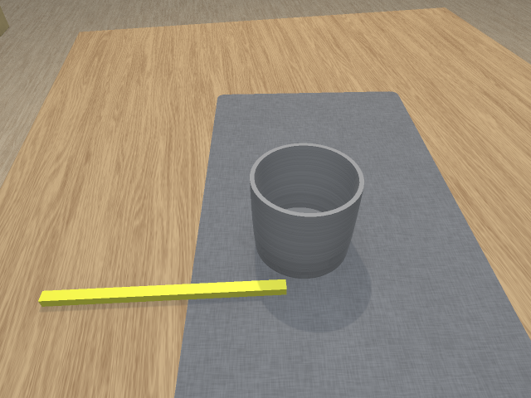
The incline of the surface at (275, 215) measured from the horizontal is 90°.
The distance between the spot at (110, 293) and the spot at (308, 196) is 24.4cm.
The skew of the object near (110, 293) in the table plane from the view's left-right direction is 3°.
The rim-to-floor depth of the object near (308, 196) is 9.2cm.
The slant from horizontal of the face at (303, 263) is 88°.
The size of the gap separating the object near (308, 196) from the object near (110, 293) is 1.0cm.
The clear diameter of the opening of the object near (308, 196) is 10.4cm.
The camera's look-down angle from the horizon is 43°.
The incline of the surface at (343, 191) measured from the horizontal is 89°.
